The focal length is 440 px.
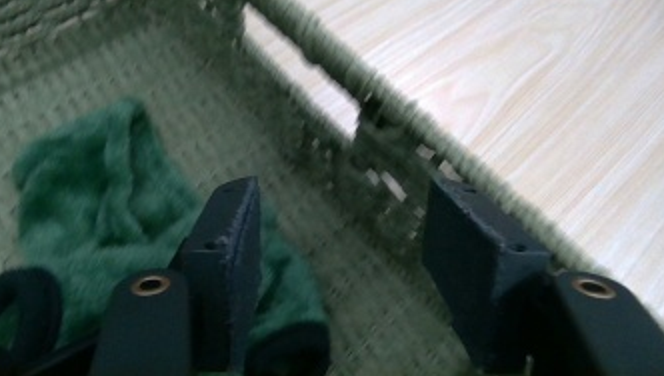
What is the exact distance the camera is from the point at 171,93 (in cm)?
27.7

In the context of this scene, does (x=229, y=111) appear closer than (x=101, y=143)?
No

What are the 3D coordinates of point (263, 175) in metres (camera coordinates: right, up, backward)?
(-0.041, 0.008, -0.256)

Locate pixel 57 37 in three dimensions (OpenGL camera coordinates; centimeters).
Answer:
(-19.3, 10.6, -29.0)

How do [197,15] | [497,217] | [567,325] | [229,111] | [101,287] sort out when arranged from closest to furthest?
1. [567,325]
2. [497,217]
3. [101,287]
4. [197,15]
5. [229,111]

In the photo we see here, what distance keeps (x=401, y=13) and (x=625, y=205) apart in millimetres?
200

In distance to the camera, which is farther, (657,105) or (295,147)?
(657,105)

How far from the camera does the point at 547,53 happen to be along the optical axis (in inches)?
12.83

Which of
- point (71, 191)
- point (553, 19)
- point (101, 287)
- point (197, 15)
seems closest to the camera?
point (101, 287)

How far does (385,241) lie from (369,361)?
6.0 centimetres

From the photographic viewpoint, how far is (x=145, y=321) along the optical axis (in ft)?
0.19

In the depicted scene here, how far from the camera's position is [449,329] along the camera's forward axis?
226 mm

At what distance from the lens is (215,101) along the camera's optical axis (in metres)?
0.28

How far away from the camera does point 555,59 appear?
32.4 centimetres

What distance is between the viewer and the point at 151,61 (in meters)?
0.29

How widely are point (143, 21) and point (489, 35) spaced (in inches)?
10.02

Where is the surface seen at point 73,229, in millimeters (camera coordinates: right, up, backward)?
(-131, -21, -211)

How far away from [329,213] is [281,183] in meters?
0.03

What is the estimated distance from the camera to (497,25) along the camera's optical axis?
0.34m

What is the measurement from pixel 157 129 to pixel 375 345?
0.18 meters

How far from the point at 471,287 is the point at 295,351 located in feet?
0.37

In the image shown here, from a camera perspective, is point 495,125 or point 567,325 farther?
point 495,125

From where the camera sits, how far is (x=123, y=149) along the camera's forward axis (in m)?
0.22
